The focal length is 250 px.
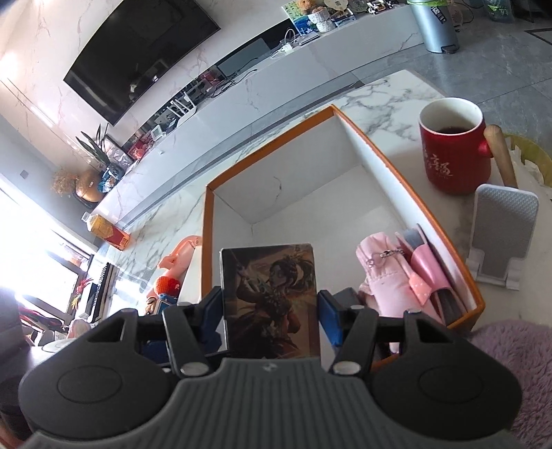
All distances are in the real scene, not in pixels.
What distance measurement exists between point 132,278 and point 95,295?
0.22m

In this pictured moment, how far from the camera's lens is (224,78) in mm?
1707

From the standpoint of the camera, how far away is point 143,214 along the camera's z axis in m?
2.03

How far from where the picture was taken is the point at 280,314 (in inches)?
4.68

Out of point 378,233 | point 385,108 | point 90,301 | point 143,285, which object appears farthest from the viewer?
point 90,301

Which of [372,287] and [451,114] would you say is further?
[451,114]

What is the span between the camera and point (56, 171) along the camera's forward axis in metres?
2.01

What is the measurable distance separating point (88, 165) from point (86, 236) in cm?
81.1

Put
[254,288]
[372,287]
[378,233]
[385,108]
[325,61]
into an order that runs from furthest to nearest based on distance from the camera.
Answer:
[325,61] > [385,108] > [378,233] > [372,287] > [254,288]

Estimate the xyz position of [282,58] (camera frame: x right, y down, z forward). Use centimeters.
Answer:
(7.2, -109.3, 135.7)

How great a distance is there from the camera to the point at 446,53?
39.11 inches

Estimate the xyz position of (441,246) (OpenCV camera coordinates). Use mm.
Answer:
(125, 9, 162)

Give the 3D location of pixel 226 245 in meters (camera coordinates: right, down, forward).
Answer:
(-0.060, 0.015, 0.341)

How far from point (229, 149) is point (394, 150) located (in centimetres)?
146.3

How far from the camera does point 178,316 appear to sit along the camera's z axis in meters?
0.08

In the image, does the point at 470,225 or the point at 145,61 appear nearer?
the point at 470,225

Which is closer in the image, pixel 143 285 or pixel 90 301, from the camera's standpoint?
pixel 143 285

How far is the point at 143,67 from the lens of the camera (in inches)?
56.46

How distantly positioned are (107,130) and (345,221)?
7.783ft

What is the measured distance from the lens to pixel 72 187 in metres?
2.12

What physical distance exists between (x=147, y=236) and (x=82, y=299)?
351mm

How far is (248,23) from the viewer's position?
4.377 feet

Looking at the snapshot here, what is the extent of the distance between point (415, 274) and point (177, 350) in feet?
0.58
